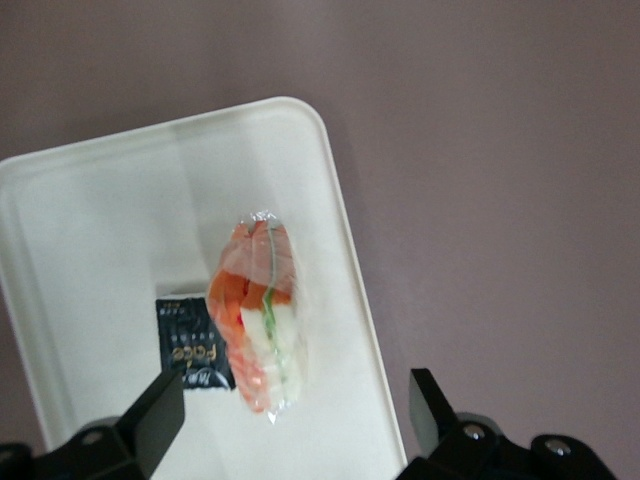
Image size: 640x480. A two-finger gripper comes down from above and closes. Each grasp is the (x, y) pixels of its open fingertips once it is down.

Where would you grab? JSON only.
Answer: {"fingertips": [[208, 346], [316, 327]]}

